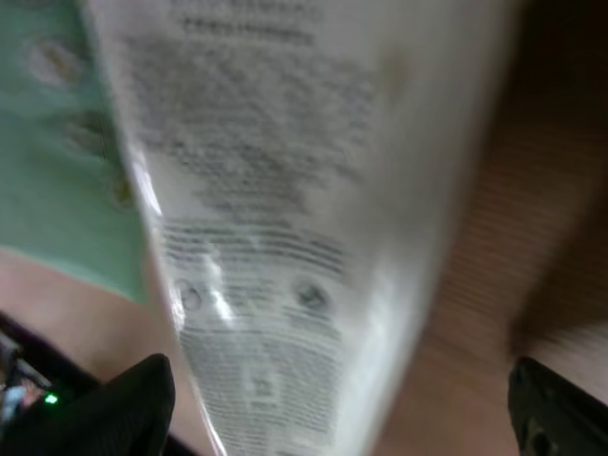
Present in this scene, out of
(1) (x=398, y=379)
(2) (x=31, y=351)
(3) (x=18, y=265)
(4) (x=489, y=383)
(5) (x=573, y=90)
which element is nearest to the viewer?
(5) (x=573, y=90)

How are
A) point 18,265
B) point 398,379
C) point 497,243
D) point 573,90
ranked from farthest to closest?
point 18,265 > point 398,379 > point 497,243 > point 573,90

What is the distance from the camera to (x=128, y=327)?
268mm

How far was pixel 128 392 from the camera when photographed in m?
0.078

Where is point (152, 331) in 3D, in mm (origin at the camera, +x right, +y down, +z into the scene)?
(-86, 59, 243)

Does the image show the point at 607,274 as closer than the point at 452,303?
Yes

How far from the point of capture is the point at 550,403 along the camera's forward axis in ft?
0.237

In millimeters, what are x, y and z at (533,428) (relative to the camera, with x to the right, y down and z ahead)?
(46, 41, 79)

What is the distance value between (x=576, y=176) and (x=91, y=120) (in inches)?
4.51

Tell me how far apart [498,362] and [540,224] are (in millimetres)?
44

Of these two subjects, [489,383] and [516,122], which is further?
[489,383]

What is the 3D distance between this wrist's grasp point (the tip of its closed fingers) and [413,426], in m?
0.065

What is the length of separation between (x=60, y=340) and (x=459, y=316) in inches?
17.50

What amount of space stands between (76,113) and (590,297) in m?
0.127

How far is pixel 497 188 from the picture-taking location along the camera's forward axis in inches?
2.98

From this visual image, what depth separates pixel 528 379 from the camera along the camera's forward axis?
0.081m

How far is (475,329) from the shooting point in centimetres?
9.9

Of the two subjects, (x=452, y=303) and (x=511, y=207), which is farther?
(x=452, y=303)

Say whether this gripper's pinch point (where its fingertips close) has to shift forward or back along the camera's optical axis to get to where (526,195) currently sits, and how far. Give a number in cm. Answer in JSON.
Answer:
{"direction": "back", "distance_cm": 2.1}

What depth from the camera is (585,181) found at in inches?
2.59

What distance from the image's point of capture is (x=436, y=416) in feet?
0.425

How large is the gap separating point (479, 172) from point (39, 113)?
0.103 m

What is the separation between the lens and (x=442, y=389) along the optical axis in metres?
0.120

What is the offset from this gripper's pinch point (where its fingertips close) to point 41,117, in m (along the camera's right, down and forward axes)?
(-0.071, -0.061, 0.010)

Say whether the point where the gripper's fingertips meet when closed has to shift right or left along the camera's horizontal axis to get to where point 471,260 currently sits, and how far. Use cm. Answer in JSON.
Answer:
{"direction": "right", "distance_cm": 3.0}

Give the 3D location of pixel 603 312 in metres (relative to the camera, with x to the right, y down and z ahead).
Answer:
(0.060, 0.017, 0.076)
